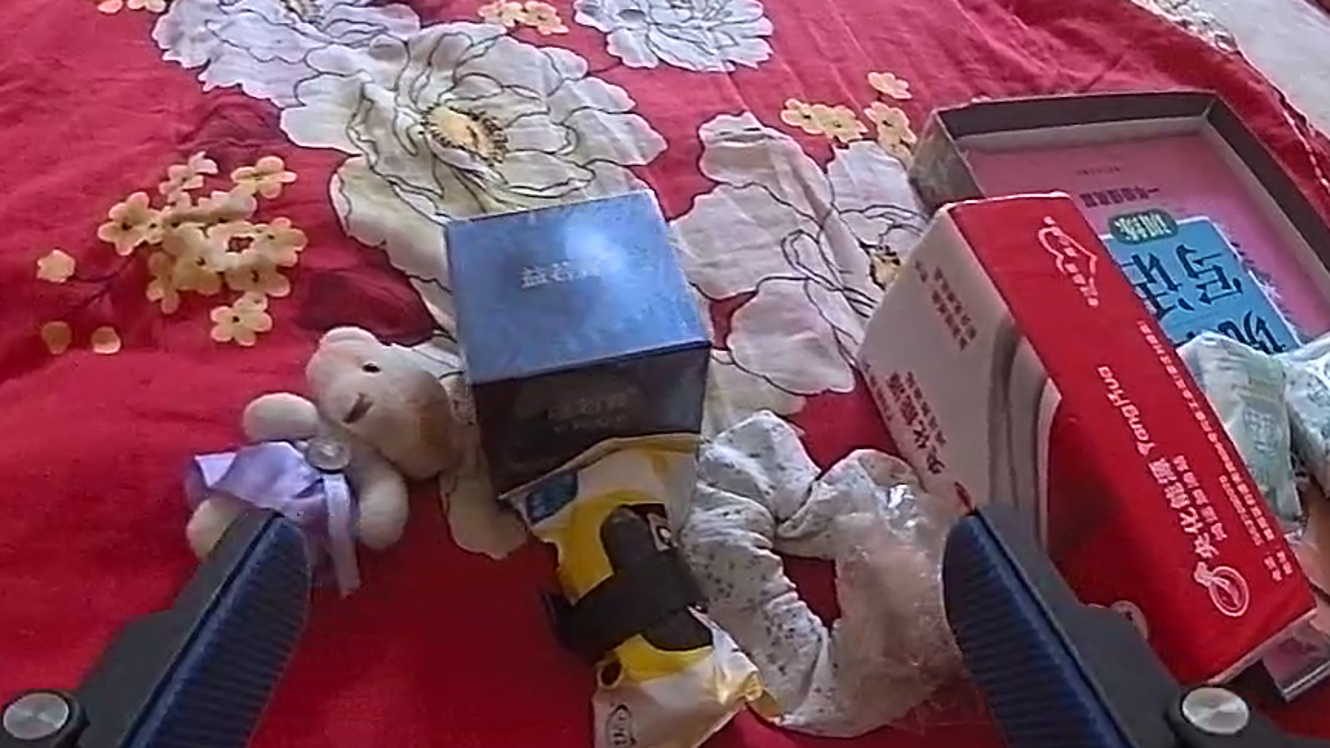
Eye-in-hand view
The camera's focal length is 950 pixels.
A gripper closing on the dark blue box located at 578,314 needs an opening of about 7.4 centimeters.
Depth-wise, of the red floral blanket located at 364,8 and the dark blue box located at 578,314, the nearer is the dark blue box.
